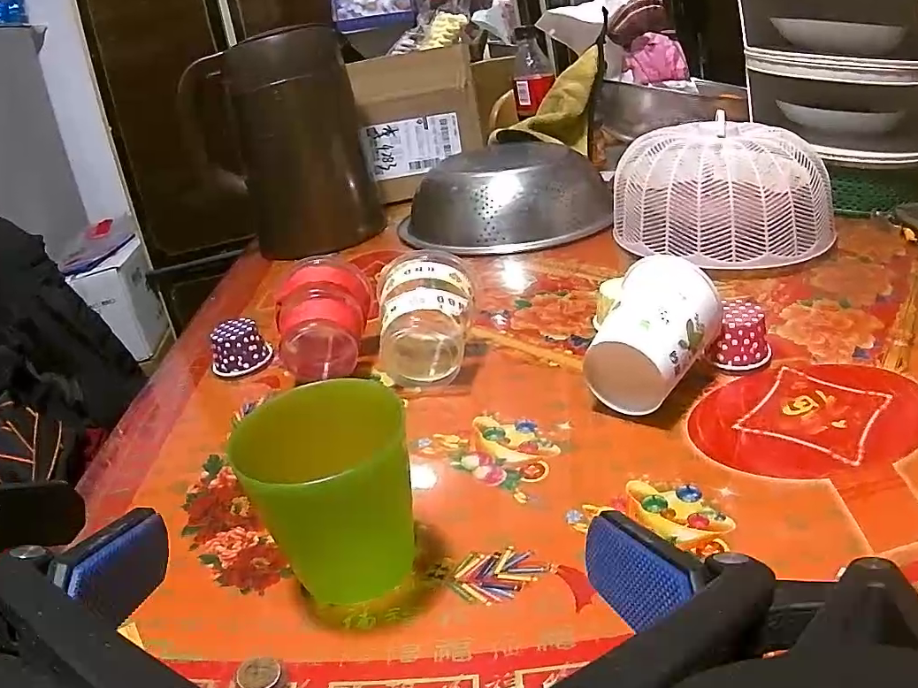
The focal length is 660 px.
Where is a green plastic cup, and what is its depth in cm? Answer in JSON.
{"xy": [349, 477], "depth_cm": 23.7}
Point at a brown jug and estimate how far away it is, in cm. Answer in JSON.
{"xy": [280, 85], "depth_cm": 66.8}
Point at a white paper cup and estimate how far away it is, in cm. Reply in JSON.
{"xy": [663, 321], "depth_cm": 34.3}
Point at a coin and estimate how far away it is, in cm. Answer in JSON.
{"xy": [261, 676], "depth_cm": 25.6}
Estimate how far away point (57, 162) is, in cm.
172.9
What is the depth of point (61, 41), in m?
1.670
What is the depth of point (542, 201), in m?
0.640
